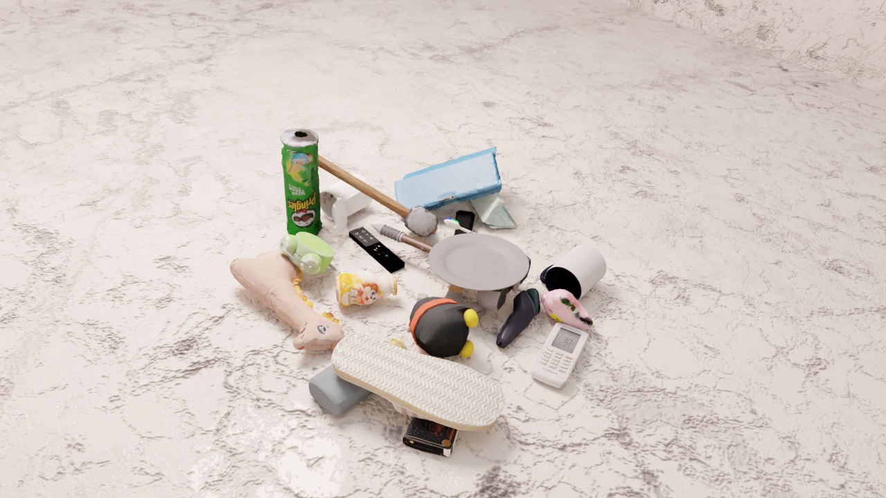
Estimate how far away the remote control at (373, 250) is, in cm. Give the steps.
Edge pixels: (354, 229), (399, 270)
Real size parallel to the image plane ≈ 12.2 cm
Size in the image = √((399 − 354)² + (270 − 229)²) = 61 px
Focal length ≈ 640 px
Distance = focal length × real size / size in the image = 640 × 12.2 / 61 = 128.0 cm
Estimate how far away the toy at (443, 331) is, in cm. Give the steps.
Edge pixels: (409, 322), (478, 322)
Real size parallel to the image plane ≈ 11.5 cm
Size in the image = 478 − 409 = 69 px
Distance = focal length × real size / size in the image = 640 × 11.5 / 69 = 106.7 cm
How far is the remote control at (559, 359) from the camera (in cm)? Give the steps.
Edge pixels: (573, 327), (545, 384)
Real size parallel to the image plane ≈ 10.7 cm
Size in the image = √((573 − 545)² + (384 − 327)²) = 64 px
Distance = focal length × real size / size in the image = 640 × 10.7 / 64 = 107.0 cm
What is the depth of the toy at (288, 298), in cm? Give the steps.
Edge pixels: (252, 257), (331, 349)
Real size parallel to the image plane ≈ 21.3 cm
Size in the image = √((331 − 252)² + (349 − 257)²) = 121 px
Distance = focal length × real size / size in the image = 640 × 21.3 / 121 = 112.7 cm
